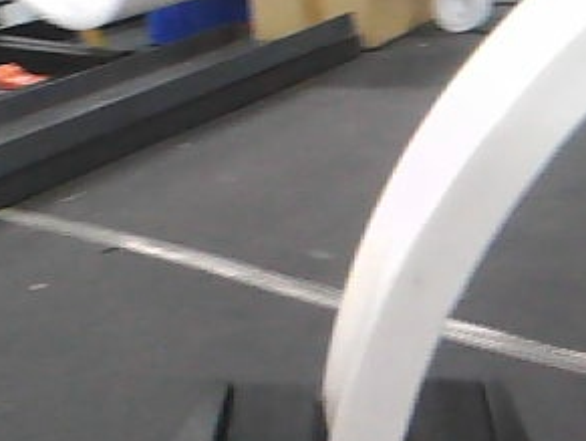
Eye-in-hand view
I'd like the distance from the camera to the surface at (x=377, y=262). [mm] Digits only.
99
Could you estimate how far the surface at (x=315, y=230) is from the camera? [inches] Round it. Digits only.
40
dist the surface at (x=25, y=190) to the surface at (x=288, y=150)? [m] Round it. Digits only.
0.31
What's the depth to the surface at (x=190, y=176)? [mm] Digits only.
1168
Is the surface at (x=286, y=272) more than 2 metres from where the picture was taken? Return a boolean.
false
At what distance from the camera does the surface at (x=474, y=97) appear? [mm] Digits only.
94
